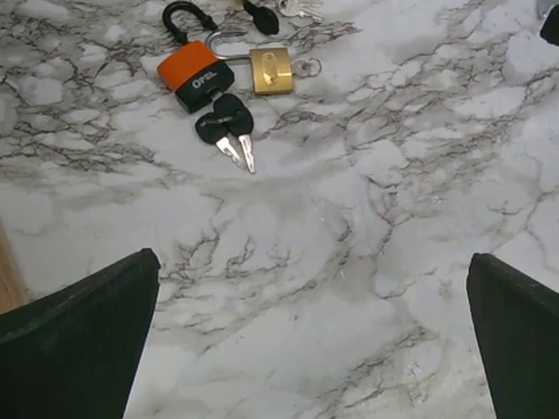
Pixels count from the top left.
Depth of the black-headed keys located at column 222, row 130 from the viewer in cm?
40.7 cm
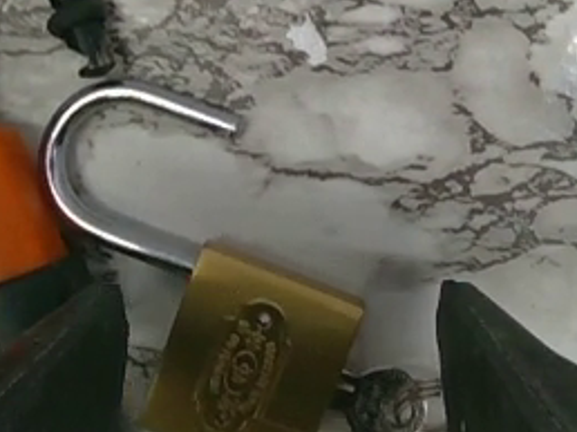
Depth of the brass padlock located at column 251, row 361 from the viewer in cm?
15.4 cm
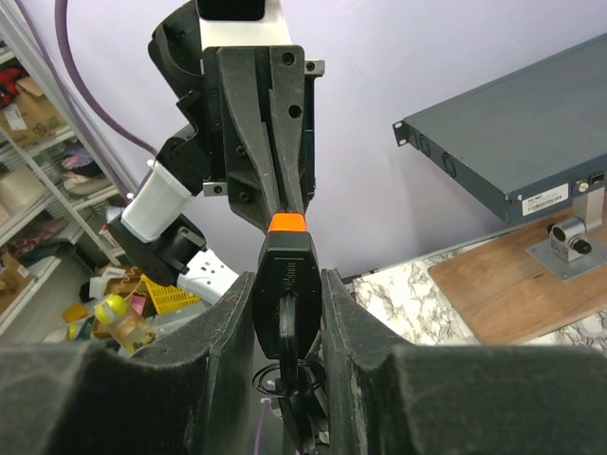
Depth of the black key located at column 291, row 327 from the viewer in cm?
11.8 cm
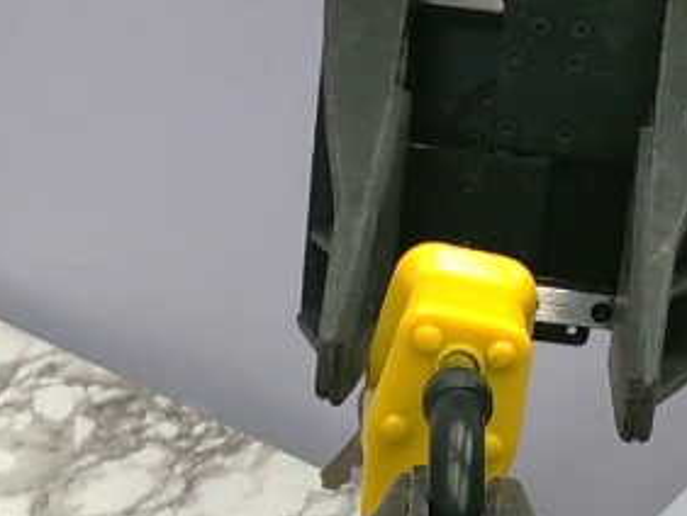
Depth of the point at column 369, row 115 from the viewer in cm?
22.0 cm
